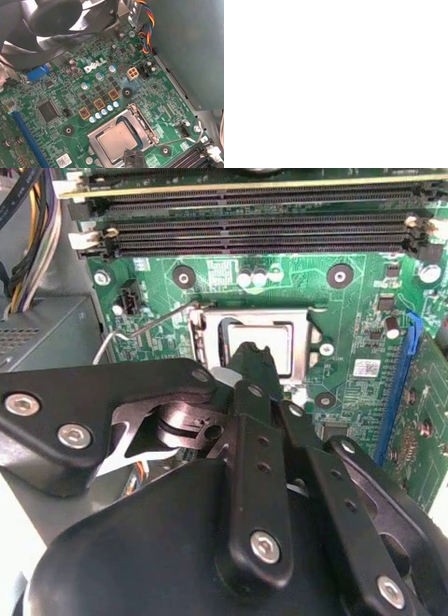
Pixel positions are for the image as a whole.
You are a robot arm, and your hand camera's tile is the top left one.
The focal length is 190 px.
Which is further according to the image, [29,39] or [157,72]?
[157,72]

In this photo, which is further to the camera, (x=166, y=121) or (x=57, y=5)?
(x=166, y=121)

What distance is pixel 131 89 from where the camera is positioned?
0.217m

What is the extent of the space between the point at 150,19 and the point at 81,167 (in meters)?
0.160

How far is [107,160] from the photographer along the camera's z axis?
198mm

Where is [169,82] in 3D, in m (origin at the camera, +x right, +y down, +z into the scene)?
(0.068, -0.002, 0.220)

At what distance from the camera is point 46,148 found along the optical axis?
0.671ft

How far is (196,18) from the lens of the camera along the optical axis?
5.33 inches

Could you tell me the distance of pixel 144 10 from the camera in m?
0.198

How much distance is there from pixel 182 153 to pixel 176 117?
0.129ft

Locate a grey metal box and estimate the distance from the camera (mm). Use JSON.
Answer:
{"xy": [210, 36], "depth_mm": 133}

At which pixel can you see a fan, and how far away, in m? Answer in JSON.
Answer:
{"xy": [50, 7], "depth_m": 0.111}

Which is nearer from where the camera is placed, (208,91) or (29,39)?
(29,39)

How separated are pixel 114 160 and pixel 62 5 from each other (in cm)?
15.3

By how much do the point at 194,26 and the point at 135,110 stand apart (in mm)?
107

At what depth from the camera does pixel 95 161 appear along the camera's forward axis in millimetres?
201

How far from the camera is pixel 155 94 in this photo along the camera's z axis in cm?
21.7

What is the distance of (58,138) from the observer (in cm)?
20.6

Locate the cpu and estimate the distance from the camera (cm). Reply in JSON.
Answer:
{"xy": [114, 141], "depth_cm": 20.0}

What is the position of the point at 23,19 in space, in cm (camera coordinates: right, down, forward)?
(-5.3, -3.9, 11.8)
